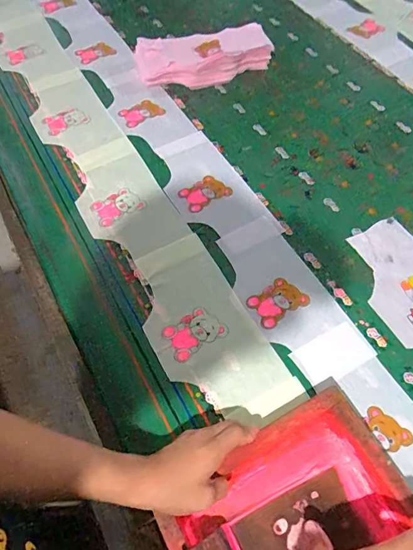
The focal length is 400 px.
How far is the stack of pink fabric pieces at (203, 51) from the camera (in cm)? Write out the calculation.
Opposite edges: (137, 66), (274, 48)
Real size ≈ 31.0 cm
Size in the image = √((274 - 137)² + (66 - 48)²) = 138 px
Distance = focal length · real size / size in the image = 400 · 31.0 / 138 = 89.9 cm
